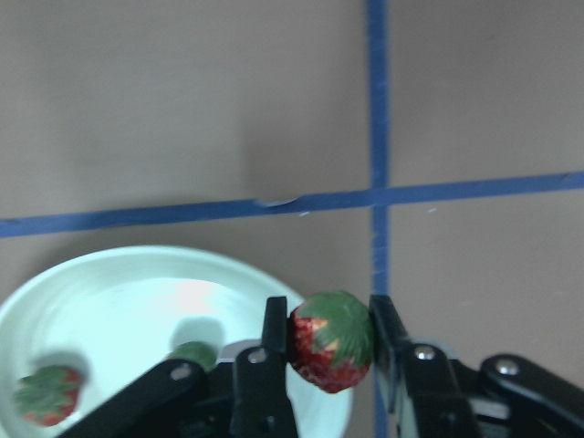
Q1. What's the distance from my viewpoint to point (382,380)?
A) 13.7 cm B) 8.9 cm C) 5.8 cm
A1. A

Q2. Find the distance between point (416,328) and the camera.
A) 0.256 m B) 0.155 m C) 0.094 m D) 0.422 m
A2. A

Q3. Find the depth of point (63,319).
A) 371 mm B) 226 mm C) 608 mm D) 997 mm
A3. B

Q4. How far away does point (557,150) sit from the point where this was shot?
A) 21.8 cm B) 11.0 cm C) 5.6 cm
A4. A

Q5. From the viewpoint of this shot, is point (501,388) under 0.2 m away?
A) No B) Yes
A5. B

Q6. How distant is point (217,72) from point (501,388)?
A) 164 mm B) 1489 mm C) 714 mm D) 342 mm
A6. A

